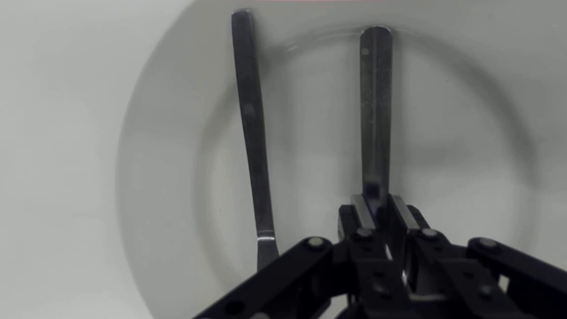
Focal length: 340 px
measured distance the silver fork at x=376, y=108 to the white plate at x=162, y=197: 12 centimeters.
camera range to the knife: 17 centimeters.
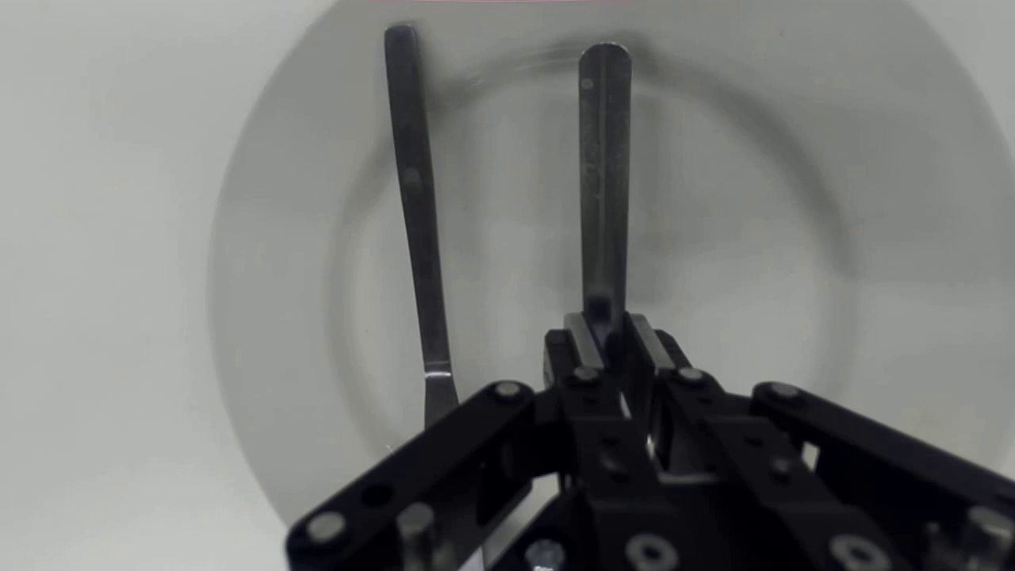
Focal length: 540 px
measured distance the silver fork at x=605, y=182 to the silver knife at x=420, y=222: 6 centimeters.
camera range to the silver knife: 18 centimeters.
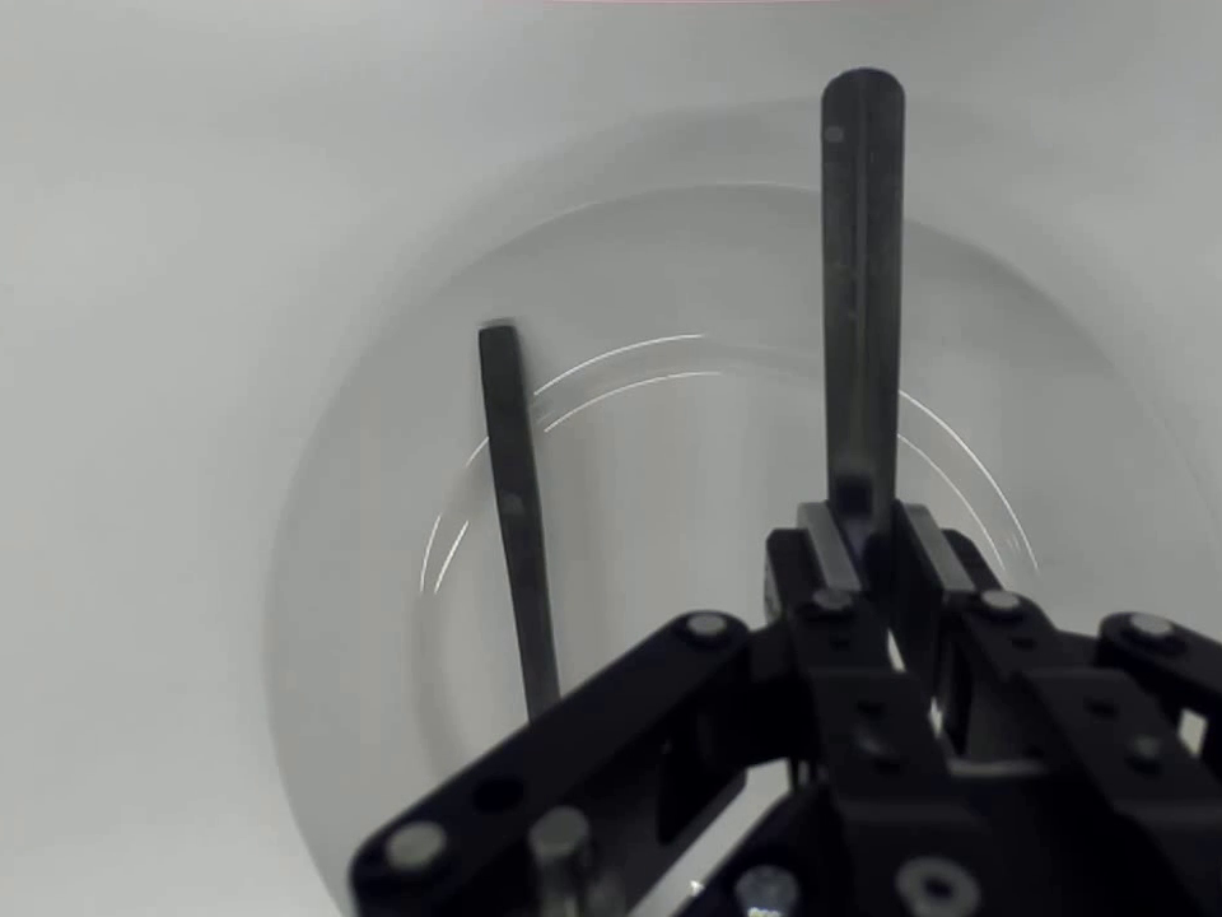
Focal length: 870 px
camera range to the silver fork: 16 centimeters.
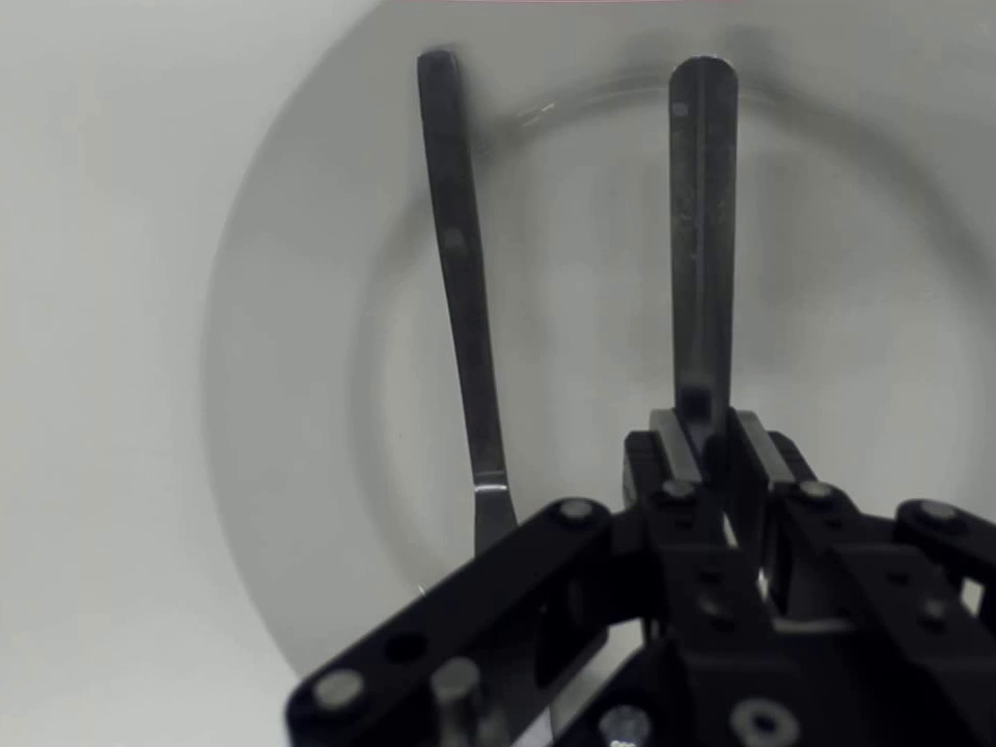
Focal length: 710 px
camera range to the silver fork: 16 centimeters.
